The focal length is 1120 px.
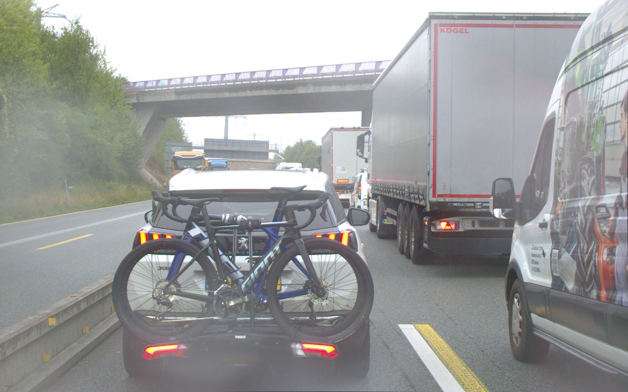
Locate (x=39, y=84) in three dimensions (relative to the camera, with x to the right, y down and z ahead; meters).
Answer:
(-12.40, -4.88, 51.01)

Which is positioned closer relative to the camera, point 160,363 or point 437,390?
point 160,363

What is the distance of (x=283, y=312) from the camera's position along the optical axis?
277 inches

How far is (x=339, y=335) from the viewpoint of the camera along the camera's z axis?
6.96 m

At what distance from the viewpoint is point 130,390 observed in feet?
22.4

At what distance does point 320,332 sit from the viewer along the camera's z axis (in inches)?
273

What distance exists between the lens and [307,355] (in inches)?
275

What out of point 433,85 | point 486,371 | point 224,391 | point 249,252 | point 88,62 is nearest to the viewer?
point 224,391

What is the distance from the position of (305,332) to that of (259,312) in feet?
1.02

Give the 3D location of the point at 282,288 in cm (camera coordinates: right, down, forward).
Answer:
(-19, 60, 704)

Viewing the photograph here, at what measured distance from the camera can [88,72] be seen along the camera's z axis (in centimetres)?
7035

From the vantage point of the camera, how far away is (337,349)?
275 inches

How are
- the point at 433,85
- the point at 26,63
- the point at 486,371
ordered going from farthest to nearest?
the point at 26,63 > the point at 433,85 > the point at 486,371

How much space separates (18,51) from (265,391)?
5237cm

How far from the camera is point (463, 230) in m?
16.8

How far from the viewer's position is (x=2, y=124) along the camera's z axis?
45.0 meters

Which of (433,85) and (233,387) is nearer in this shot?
(233,387)

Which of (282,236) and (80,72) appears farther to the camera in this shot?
(80,72)

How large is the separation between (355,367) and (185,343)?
1055 mm

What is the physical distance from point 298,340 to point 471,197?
997cm

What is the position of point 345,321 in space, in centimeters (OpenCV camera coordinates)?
(21, 80, 698)

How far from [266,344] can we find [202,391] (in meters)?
0.49

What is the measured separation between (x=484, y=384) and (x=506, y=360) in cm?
120
